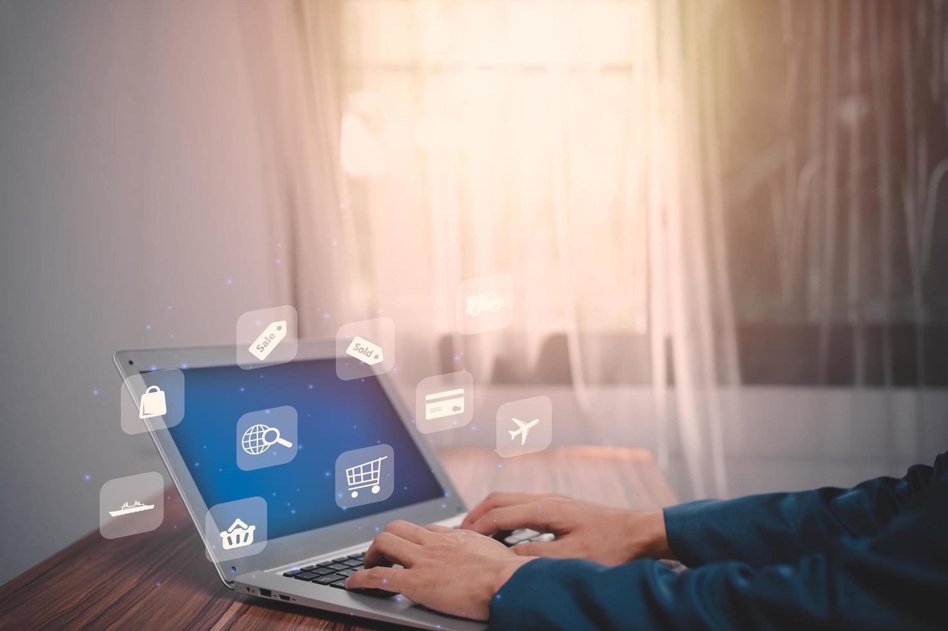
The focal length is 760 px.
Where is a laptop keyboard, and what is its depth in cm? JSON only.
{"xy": [356, 563], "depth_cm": 60.0}
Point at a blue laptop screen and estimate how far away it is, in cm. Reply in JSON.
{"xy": [318, 440], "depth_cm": 68.6}
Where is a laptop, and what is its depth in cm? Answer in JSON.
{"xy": [302, 488], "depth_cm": 65.0}
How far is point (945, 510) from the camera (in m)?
0.45
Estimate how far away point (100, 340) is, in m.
0.86
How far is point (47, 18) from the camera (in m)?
0.80
